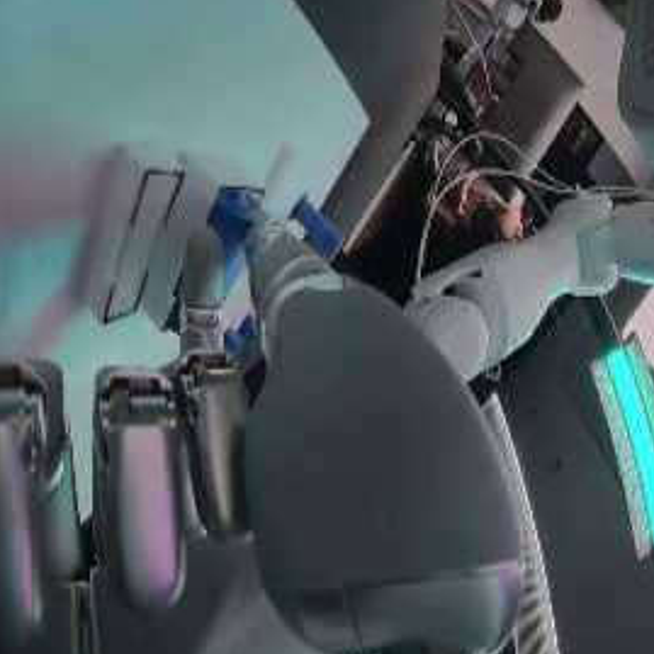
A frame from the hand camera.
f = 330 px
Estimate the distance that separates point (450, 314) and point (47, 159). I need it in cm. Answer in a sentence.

The 3D distance between point (450, 314) and point (47, 159) comes to 35.7 centimetres.

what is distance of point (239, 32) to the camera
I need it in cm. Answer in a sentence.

Point (239, 32) appears at a camera distance of 9.6 centimetres.

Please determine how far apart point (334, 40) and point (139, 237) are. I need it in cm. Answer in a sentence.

As the crow flies, point (334, 40) to point (139, 237) is 13.7 centimetres.

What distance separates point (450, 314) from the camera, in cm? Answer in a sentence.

The distance between the camera and point (450, 314) comes out to 35.1 centimetres.

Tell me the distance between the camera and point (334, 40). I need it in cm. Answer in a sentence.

The estimated depth of point (334, 40) from the camera is 15.6 centimetres.

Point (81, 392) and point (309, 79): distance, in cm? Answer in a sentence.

Point (81, 392) and point (309, 79) sit about 17.9 centimetres from each other.

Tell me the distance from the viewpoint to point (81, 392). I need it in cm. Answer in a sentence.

As far as I can tell, point (81, 392) is 13.1 centimetres from the camera.

